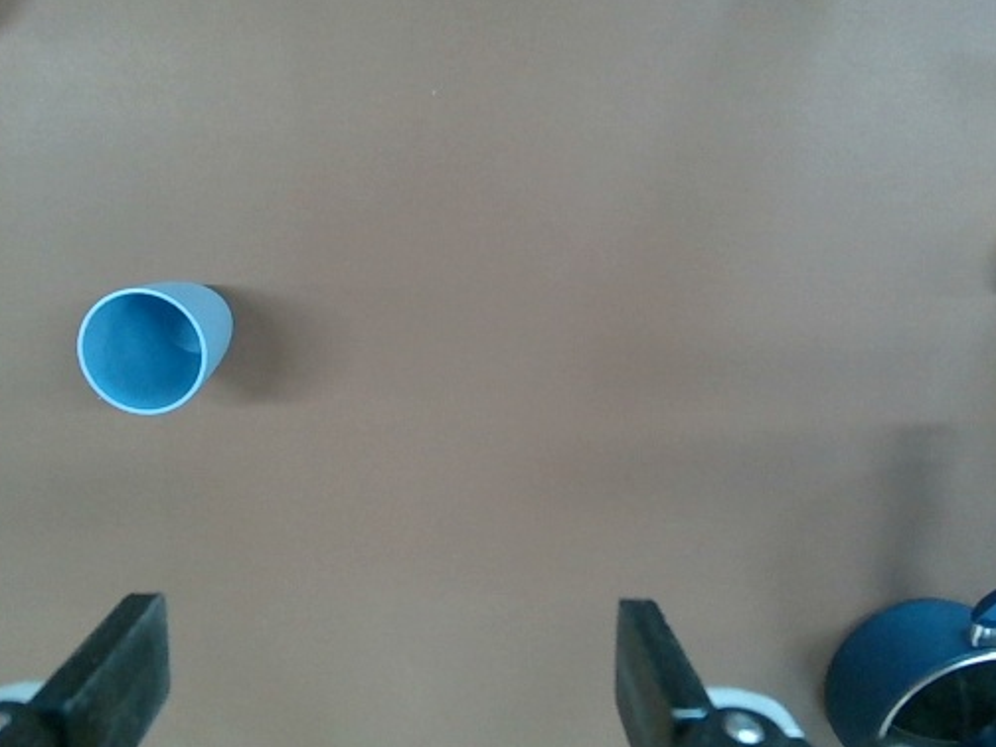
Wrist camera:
Q: What lateral correction lines the TCP up with the light blue cup seen at (153, 340)? (in cm)
A: 19.4 centimeters left
Q: Would moving the gripper 50 centimeters in its pointing direction leave it still before the light blue cup seen at (153, 340)? Write 1 for yes and 0 for no.
A: 0
